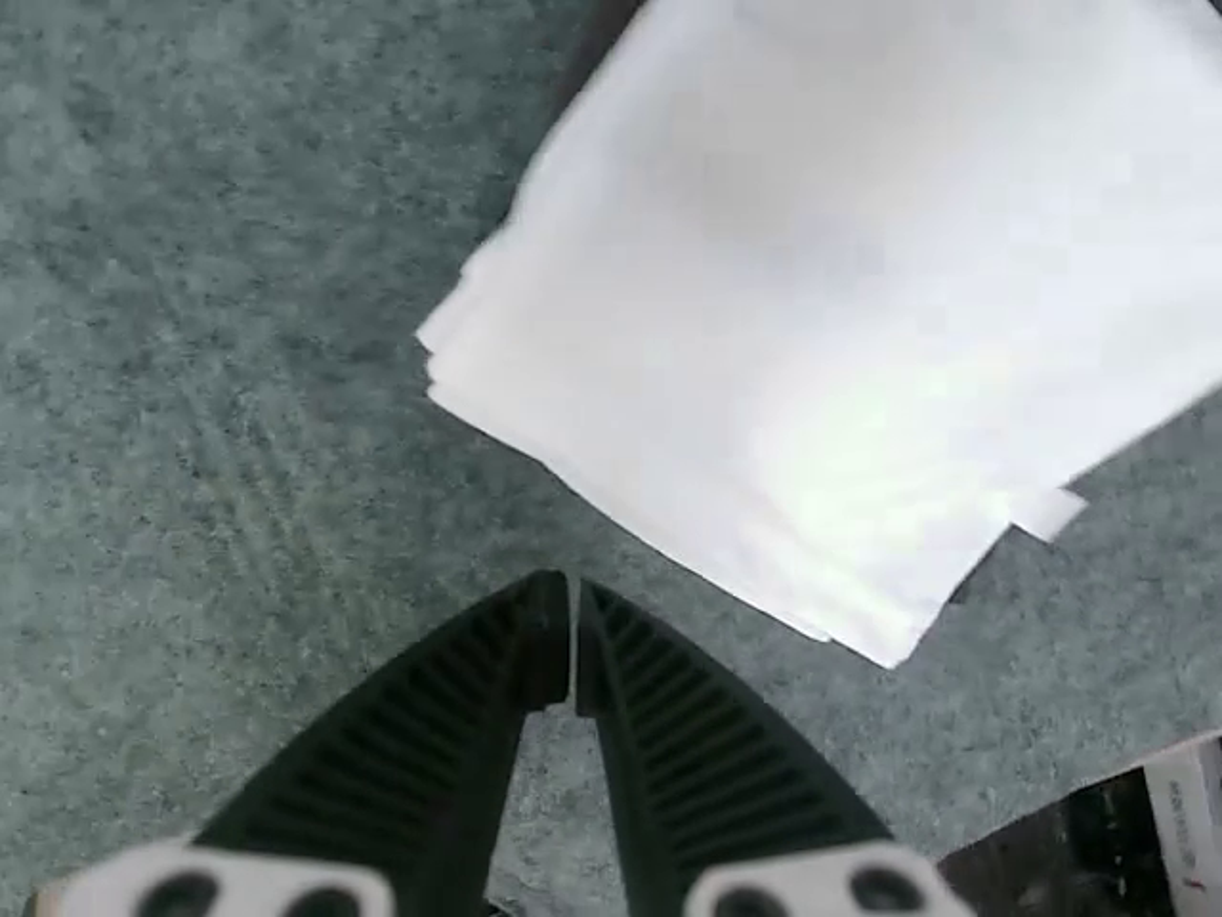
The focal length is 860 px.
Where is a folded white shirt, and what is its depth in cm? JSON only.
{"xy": [862, 287], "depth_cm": 19.0}
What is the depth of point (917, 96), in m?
0.177
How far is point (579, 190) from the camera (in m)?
0.179
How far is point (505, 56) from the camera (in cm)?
22.0
